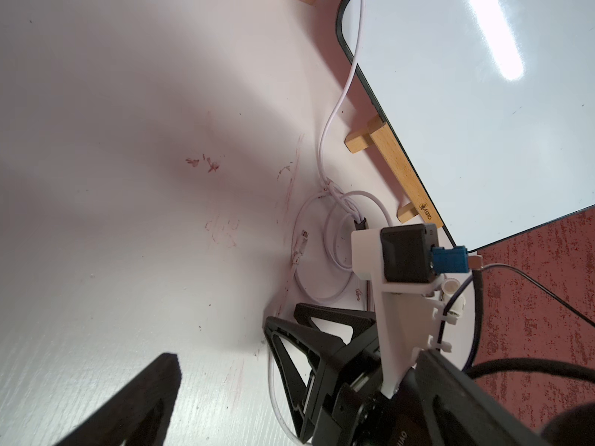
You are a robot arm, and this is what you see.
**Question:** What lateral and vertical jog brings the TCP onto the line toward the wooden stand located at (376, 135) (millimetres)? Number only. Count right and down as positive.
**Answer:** +85, -43

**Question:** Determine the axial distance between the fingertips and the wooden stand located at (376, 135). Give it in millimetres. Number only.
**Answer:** 221

